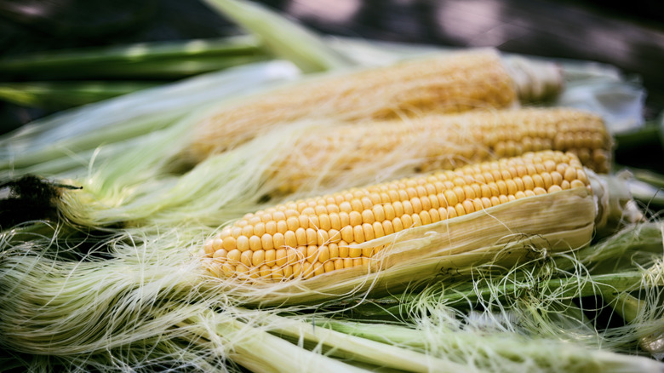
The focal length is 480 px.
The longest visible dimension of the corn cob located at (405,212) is 17.5 centimetres.
